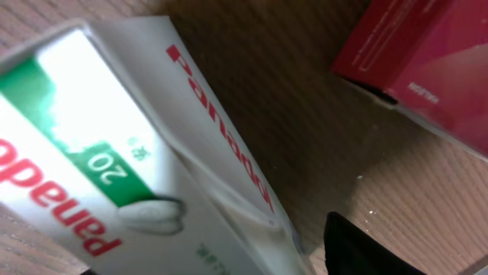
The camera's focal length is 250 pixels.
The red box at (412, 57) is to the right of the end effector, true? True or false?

True.

